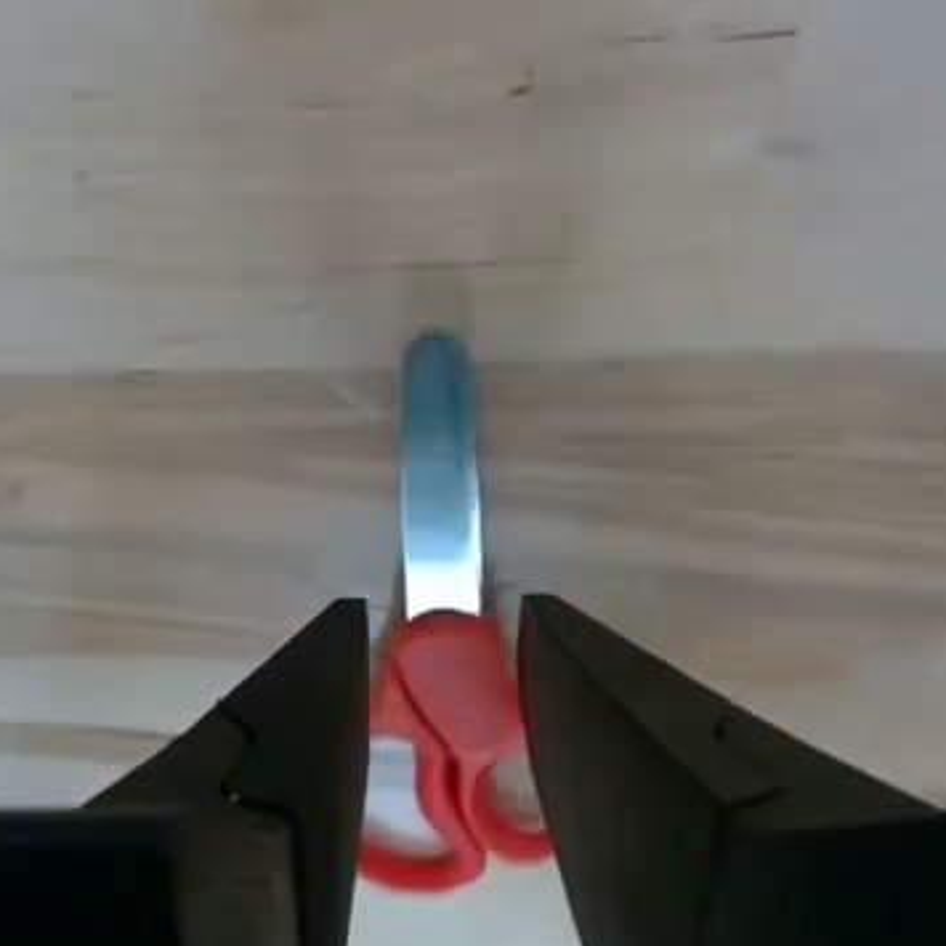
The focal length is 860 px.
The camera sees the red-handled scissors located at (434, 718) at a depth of 13.3 centimeters.
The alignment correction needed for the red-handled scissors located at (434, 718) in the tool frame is 0.1 centimeters to the left and 2.4 centimeters down.
